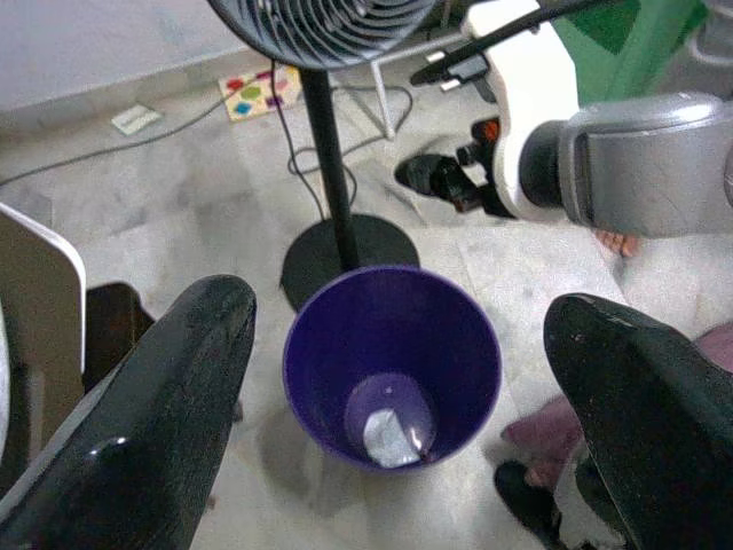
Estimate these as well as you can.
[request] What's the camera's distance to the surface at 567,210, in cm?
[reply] 24.8 cm.
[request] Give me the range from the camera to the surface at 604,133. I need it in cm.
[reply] 21.3 cm.
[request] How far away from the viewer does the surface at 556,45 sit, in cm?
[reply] 24.8 cm.
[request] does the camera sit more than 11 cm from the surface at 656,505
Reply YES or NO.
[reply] NO.
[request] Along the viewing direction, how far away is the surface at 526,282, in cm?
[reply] 95.4 cm.
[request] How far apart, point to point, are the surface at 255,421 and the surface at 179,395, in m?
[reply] 0.815 m.
